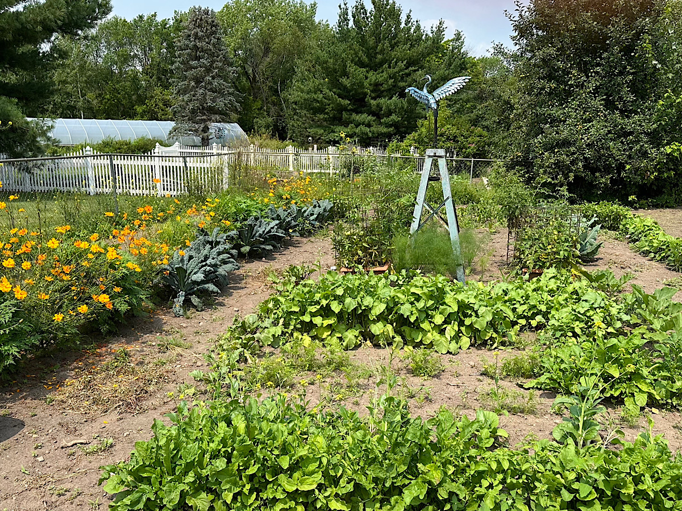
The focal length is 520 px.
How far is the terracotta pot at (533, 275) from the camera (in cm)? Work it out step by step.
Edge pixels: (521, 271), (543, 272)
Physical span ≈ 25.0 cm
Apparent span = √((543 − 521)² + (272 − 271)²) = 22 px
Depth = focal length × physical span / apparent span = 520 × 25.0 / 22 = 590.9 cm
